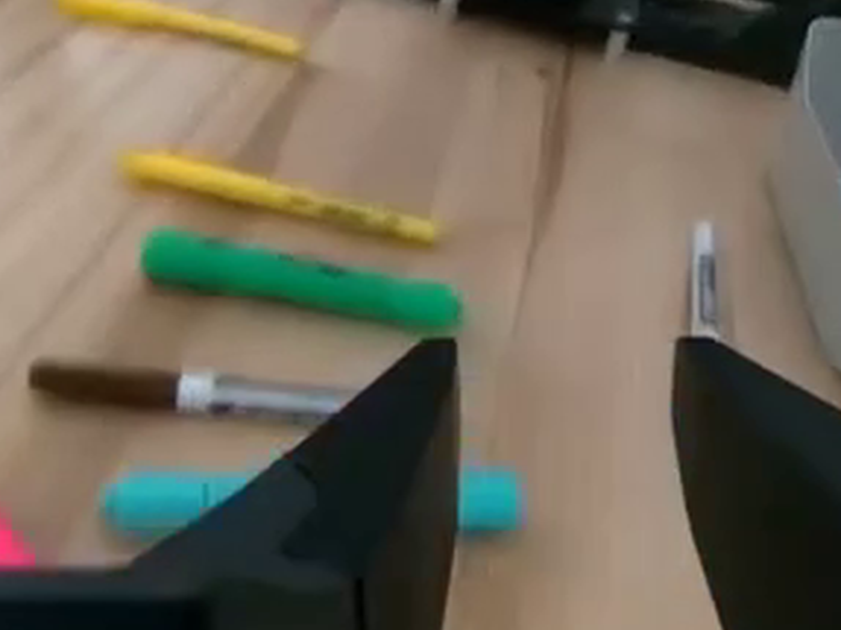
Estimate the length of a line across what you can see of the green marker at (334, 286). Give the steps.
Physical span ~ 12.0 cm
Endpoints: (142, 253), (459, 308)
Apparent span = sqrt((459 - 142)**2 + (308 - 253)**2) = 322 px
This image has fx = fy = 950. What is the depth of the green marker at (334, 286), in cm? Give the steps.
Depth = focal length * physical span / apparent span = 950 * 12.0 / 322 = 35.4 cm
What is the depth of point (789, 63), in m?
0.608
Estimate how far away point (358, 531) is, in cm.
6.4
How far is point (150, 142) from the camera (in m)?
0.431
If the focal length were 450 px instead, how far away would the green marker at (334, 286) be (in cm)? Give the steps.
Depth = focal length * physical span / apparent span = 450 * 12.0 / 322 = 16.8 cm
